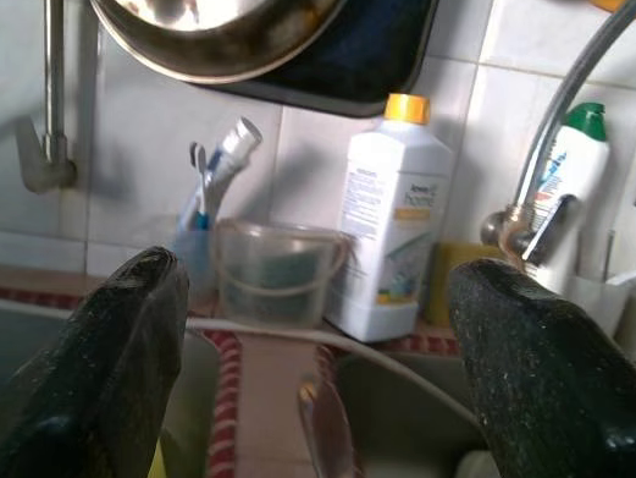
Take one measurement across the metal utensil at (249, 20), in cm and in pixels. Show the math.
Actual size ≈ 20.9 cm
Edge pixels: (100, 20), (330, 20)
Apparent size = 330 - 100 = 230 px
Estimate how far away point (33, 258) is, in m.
0.516
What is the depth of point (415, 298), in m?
0.471
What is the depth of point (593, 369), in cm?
6.1
